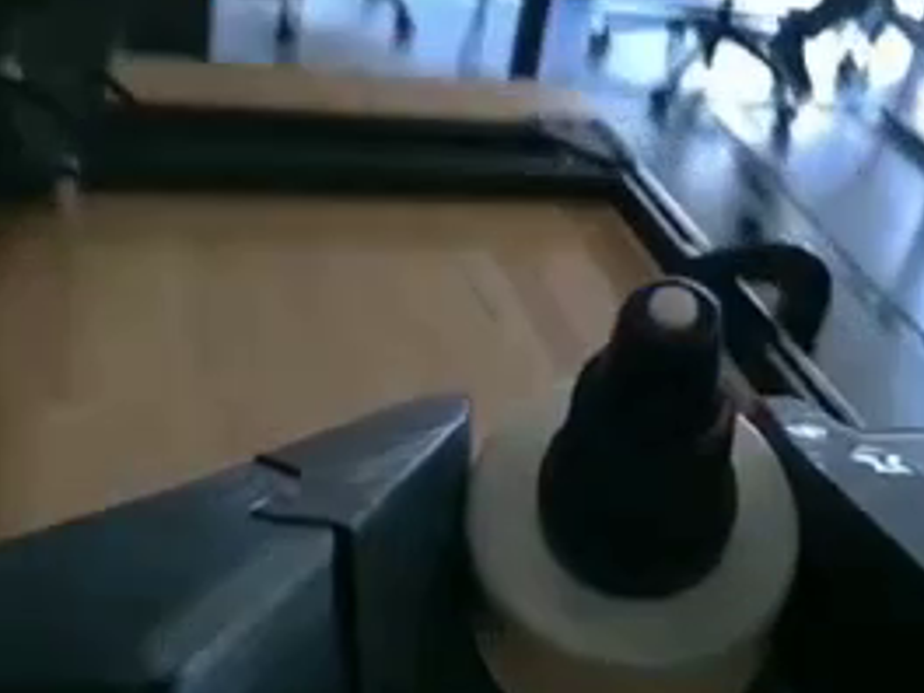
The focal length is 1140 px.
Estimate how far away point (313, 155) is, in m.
0.635
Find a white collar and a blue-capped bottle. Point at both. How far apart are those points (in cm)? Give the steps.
White collar: pixel (610, 663), depth ≈ 8.3 cm
Blue-capped bottle: pixel (642, 505), depth ≈ 8.2 cm
Difference across the image ≈ 1.2 cm
Depth difference = 8.3 − 8.2 = 0.1 cm
Total distance = √(difference across the image² + depth difference²) = √(1.2² + 0.1²) = 1.2 cm
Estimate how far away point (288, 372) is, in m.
0.485
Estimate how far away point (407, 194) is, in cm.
64.8
